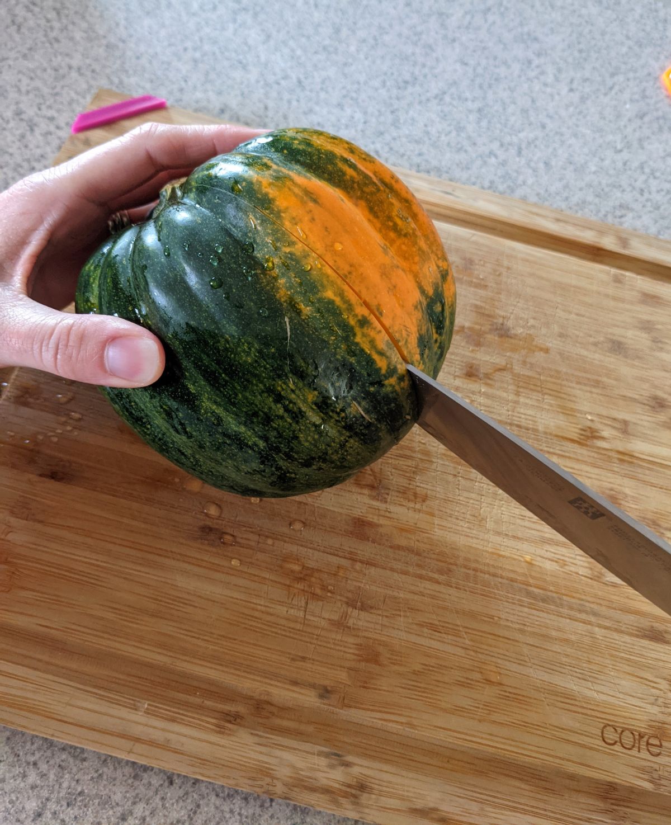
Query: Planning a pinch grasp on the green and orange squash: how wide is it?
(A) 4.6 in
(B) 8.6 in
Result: (A)
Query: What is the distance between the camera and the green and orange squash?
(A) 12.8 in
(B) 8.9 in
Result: (A)
